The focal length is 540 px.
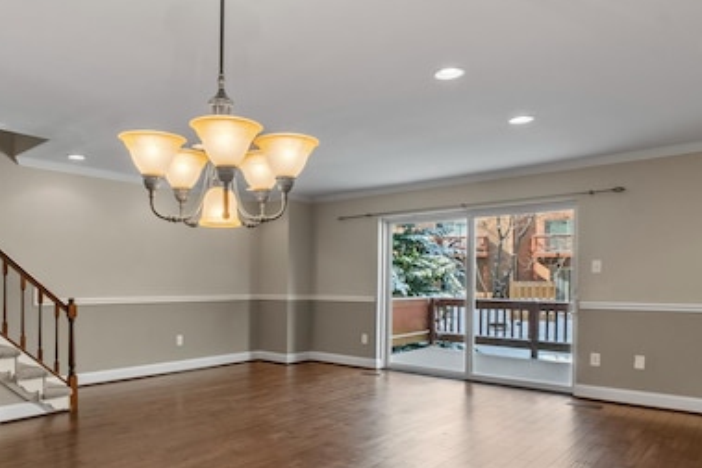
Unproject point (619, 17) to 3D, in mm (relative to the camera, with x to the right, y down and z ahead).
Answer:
(1234, -994, 2824)

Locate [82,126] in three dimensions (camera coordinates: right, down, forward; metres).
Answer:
(-2.17, -0.86, 4.23)

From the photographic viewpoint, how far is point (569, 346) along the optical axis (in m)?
5.87

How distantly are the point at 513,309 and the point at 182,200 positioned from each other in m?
4.62

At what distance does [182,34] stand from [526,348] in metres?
5.09

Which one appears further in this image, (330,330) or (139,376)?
(330,330)

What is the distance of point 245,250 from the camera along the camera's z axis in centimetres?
768

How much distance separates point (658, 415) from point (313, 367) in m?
3.91

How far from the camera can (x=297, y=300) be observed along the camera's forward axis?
762 cm

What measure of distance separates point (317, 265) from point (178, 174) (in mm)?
5453

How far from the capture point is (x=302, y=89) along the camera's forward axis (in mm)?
3556

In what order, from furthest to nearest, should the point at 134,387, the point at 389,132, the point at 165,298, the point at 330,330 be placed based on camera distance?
the point at 330,330
the point at 165,298
the point at 134,387
the point at 389,132

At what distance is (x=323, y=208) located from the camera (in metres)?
7.86

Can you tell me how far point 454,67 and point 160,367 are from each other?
4.93m

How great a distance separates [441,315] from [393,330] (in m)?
0.68

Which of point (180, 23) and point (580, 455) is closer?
point (180, 23)

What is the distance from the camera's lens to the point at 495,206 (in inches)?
251

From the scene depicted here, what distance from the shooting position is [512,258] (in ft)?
20.6

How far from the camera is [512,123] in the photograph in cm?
446

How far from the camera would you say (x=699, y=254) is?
205 inches

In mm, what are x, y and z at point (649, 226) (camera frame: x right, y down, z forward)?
(2750, -32, 5444)

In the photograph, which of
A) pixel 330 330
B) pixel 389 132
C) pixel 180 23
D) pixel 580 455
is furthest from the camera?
pixel 330 330
